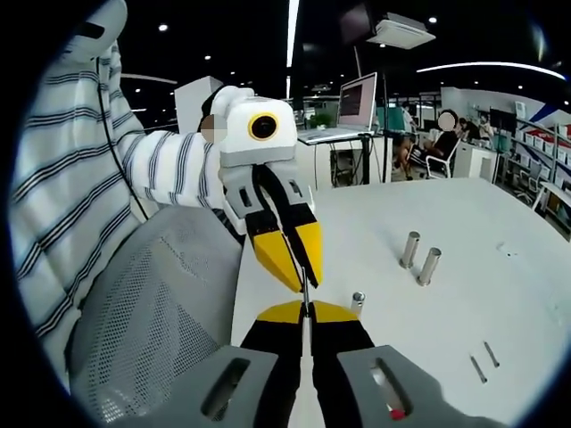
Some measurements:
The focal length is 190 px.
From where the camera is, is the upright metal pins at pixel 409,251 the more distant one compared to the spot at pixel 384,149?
no
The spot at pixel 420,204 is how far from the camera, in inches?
18.5
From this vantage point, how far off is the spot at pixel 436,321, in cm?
18.0
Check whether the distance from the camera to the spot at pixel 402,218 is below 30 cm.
no
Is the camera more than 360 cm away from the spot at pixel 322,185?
no
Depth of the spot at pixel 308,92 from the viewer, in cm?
439.9
